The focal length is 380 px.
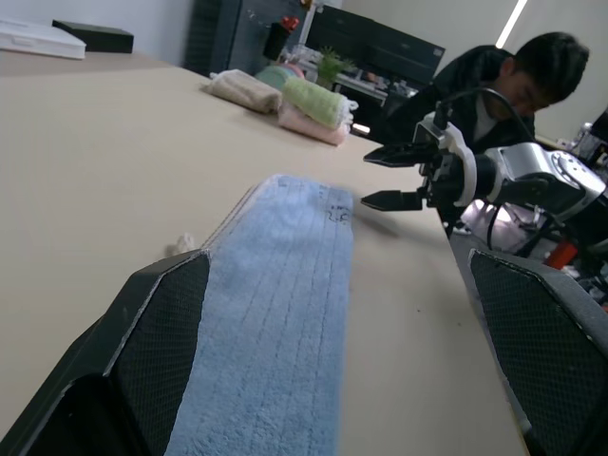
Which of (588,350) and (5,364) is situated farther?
(5,364)

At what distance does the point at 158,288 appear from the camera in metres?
0.072

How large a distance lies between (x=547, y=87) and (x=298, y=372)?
1085mm

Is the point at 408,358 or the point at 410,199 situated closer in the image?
the point at 408,358

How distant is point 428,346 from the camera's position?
0.878ft

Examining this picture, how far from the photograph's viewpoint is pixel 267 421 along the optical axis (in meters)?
0.169

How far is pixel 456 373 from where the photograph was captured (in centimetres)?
25.1

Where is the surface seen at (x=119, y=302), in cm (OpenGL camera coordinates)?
(-3.4, -1.3, -6.8)

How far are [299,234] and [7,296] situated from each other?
0.680 ft

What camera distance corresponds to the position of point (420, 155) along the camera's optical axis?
409 millimetres

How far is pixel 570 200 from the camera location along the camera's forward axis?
14.98 inches

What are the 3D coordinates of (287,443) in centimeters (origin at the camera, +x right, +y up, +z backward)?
(-0.8, -9.5, -16.4)

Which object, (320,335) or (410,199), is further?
(410,199)

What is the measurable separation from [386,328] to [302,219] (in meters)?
0.137

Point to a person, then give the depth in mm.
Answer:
(518, 71), 999 mm

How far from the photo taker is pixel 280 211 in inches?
14.24

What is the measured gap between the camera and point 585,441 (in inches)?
2.46

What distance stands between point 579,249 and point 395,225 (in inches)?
7.73
